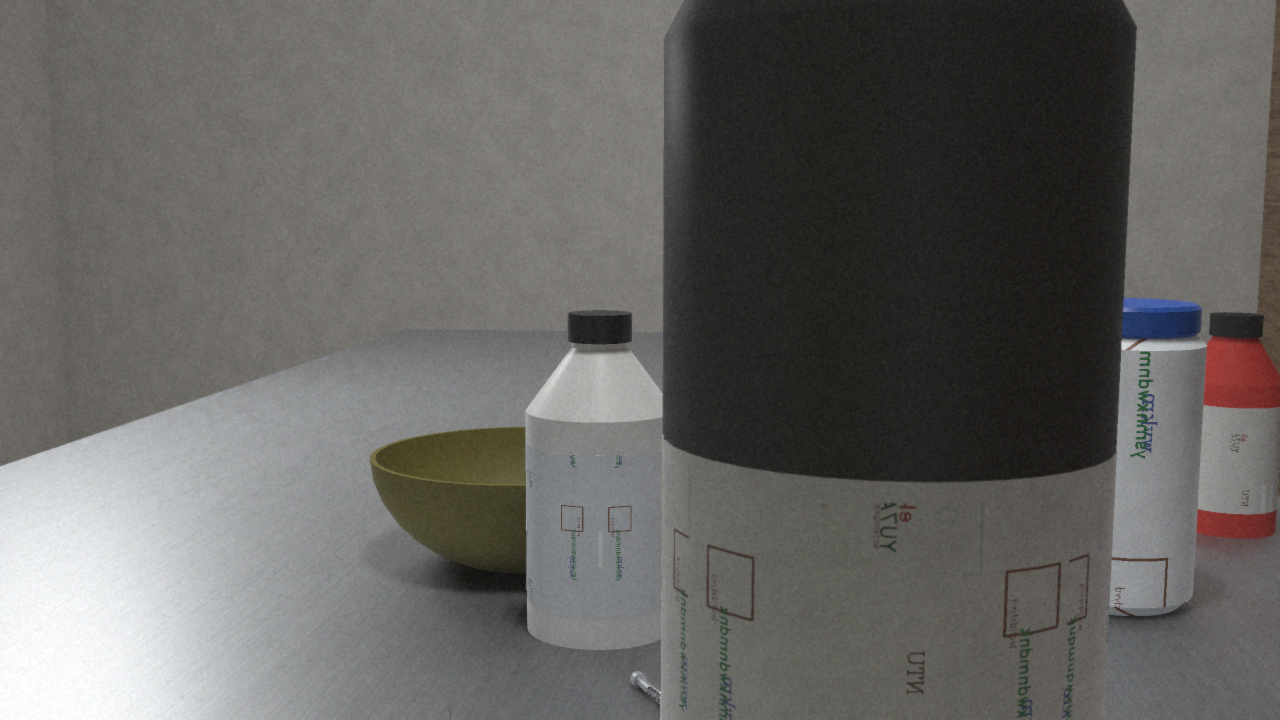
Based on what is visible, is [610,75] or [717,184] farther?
[610,75]

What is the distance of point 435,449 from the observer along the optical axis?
790mm

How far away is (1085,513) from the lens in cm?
22.8

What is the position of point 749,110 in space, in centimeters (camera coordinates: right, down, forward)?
(1.9, -4.2, 22.0)

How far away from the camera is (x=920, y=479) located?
0.216m

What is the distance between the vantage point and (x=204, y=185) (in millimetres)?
3558

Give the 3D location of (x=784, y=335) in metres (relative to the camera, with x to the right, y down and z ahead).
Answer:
(0.024, -0.004, 0.220)

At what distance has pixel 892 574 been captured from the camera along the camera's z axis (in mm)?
218

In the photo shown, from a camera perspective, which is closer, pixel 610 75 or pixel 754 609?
pixel 754 609

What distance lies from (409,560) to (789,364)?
1.786 feet

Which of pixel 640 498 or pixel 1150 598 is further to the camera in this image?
pixel 1150 598

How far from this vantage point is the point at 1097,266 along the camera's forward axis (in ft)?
0.733

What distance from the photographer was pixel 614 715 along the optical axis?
1.676ft

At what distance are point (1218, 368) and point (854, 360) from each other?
2.121ft

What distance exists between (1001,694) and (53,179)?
396.4 centimetres

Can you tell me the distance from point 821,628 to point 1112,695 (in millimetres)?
363

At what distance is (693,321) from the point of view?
0.236 m
